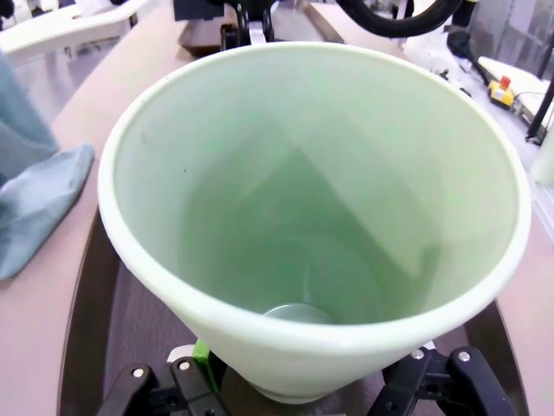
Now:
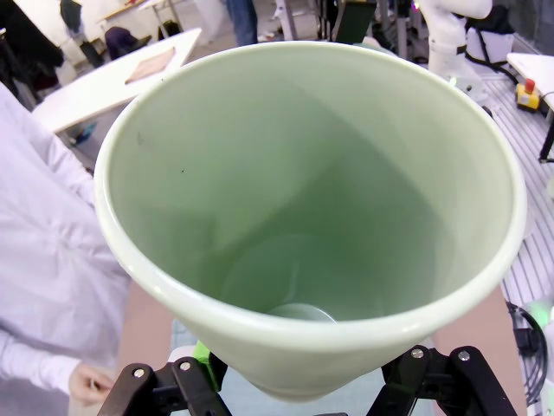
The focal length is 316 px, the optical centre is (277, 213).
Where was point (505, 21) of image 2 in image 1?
[465, 46]
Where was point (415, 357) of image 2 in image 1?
on the gripper
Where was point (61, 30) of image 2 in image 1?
out of view
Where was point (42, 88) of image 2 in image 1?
out of view
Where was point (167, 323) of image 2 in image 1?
[49, 245]
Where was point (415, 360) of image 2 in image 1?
on the gripper
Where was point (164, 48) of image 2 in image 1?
out of view
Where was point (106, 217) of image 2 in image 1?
on the gripper
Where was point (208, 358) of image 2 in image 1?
on the gripper
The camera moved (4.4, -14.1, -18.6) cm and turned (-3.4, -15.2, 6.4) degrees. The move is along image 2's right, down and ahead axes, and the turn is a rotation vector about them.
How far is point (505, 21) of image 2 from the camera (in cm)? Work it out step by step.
In image 1: (465, 46)
Lens distortion: too large to triangulate
Depth ≈ 151.3 cm
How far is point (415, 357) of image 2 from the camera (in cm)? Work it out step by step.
In image 1: it moves with the camera, so can't triangulate
Depth ≈ 9.3 cm
